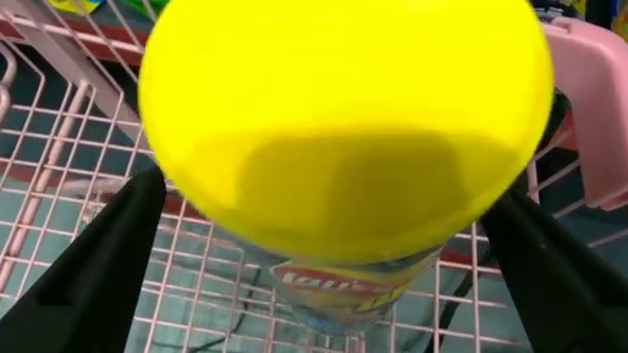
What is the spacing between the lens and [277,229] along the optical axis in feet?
0.201

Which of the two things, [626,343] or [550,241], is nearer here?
[626,343]

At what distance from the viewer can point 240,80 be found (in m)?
0.069

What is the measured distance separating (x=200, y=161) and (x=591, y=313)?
0.077 m

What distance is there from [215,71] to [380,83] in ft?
0.093

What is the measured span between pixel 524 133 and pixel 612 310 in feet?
0.137

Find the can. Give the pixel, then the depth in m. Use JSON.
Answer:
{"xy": [341, 109], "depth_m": 0.067}

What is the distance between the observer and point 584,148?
0.188 meters

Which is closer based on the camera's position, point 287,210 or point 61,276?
point 287,210

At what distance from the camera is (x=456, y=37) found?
0.071 m

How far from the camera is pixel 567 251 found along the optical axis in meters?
0.092

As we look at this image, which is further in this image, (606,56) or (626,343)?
(606,56)

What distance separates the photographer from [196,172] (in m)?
0.064

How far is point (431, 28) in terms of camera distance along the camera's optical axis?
72 millimetres

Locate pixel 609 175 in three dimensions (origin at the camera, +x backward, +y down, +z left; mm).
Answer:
(-171, 0, -121)

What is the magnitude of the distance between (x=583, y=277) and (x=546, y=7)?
1.634 feet

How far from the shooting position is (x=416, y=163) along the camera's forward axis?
6.3 centimetres

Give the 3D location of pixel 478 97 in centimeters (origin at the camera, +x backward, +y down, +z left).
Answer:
(-6.7, -1.3, -2.7)
